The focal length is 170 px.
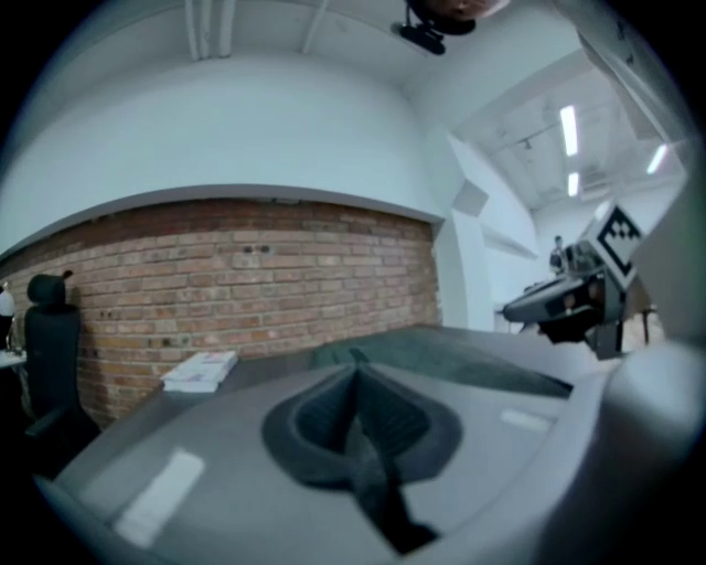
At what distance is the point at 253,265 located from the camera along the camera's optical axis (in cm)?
61.4

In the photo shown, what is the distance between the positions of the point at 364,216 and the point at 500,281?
189.8cm

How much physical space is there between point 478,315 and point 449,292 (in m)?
0.251

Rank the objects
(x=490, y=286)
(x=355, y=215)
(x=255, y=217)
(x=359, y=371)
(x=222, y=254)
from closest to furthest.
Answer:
1. (x=359, y=371)
2. (x=222, y=254)
3. (x=255, y=217)
4. (x=355, y=215)
5. (x=490, y=286)

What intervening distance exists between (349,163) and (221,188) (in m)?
0.569

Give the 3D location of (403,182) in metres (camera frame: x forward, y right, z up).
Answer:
(0.840, 0.282, 0.573)

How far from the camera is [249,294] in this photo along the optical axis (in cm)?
59.9

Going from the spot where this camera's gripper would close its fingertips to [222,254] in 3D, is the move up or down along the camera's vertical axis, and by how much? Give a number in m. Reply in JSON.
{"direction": "up", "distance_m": 0.170}

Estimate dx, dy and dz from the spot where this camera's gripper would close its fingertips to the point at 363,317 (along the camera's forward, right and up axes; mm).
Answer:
(690, 40, -114)

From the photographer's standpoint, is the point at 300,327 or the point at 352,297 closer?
the point at 300,327

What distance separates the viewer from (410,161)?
35.73 inches

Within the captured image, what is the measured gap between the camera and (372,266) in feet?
2.789

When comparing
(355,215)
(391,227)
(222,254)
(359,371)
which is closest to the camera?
(359,371)

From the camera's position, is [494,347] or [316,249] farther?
[316,249]

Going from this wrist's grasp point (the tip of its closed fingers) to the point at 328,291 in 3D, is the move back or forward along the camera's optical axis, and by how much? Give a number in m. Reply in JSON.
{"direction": "forward", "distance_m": 0.629}

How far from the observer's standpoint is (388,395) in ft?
0.234

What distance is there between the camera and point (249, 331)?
0.584 metres

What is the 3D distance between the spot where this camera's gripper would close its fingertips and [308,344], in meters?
0.637

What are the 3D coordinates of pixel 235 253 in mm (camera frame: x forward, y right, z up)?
(586, -479, 122)

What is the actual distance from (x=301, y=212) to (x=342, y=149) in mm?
384

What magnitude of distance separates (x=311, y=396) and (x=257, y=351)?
67.5cm

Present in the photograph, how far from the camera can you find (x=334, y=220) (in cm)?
78.6

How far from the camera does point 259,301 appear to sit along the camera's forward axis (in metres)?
0.613

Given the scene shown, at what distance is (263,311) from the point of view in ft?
2.014

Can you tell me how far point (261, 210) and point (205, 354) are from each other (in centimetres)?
63.5

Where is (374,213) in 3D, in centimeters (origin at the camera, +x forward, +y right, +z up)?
(89.2, 11.8, 39.4)

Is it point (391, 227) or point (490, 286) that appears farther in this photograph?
point (490, 286)
